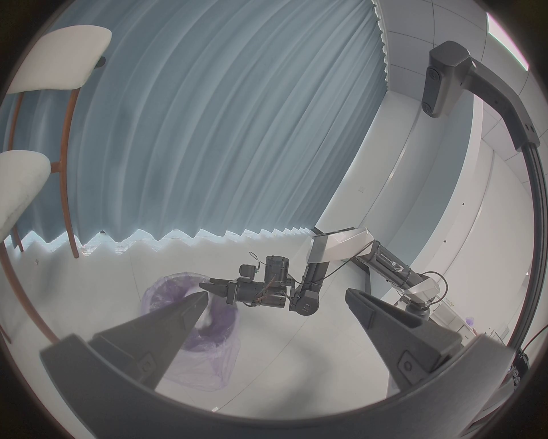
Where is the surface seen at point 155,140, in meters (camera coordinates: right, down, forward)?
(-0.474, -0.321, 0.450)

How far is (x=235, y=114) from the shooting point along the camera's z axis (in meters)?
0.642

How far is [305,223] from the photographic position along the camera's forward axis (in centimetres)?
198.2

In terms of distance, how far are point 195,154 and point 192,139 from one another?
0.071 metres

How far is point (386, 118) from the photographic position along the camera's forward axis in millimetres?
1534

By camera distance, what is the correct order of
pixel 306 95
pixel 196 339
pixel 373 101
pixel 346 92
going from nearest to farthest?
pixel 196 339, pixel 306 95, pixel 346 92, pixel 373 101

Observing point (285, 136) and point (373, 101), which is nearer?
point (285, 136)

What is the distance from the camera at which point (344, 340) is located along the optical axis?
0.643 metres

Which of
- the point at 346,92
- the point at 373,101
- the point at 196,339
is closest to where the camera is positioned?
the point at 196,339

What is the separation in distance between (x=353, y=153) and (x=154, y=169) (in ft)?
7.113

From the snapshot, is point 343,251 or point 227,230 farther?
point 227,230

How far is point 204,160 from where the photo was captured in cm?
68.9

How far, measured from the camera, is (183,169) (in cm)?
61.4

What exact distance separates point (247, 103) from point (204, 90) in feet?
0.774

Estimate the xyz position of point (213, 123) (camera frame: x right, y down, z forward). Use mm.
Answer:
(-284, -456, 597)

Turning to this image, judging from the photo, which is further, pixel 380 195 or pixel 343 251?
pixel 380 195

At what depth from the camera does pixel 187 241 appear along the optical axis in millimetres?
815

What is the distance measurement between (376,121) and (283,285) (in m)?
2.525

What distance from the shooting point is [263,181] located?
108.2 cm

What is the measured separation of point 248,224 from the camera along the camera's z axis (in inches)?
47.41

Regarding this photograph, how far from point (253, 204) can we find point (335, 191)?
1.453 m

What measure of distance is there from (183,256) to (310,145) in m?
1.254

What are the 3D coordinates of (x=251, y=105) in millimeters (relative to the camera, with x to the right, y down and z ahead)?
(-113, -586, 639)
